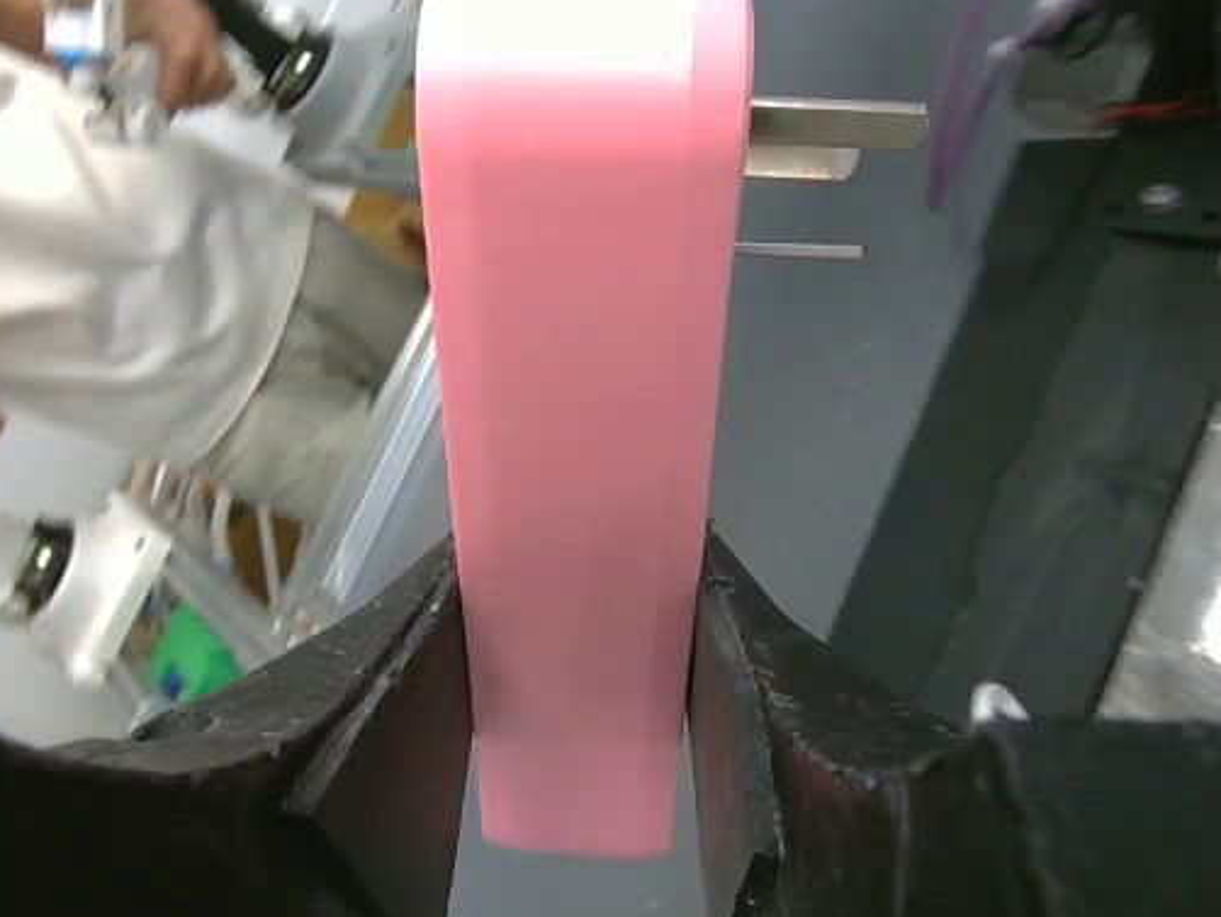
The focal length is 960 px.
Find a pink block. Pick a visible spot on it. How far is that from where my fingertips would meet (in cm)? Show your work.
Where the fingertips would meet: pixel (582, 554), depth ~ 14.9 cm
Pink block: pixel (580, 81), depth ~ 8.3 cm
Ahead = object depth - fingertip depth = 8.3 - 14.9 = -6.6 cm
Right of the fingertips ~ 0.2 cm
Down from the fingertips ~ -4.9 cm
Total distance = sqrt(ahead**2 + right**2 + down**2) = sqrt((-6.6)**2 + 0.2**2 + (-4.9)**2) = 8.2 cm
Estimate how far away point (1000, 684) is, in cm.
39.5
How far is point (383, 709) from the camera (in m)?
0.09
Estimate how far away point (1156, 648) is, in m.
0.37
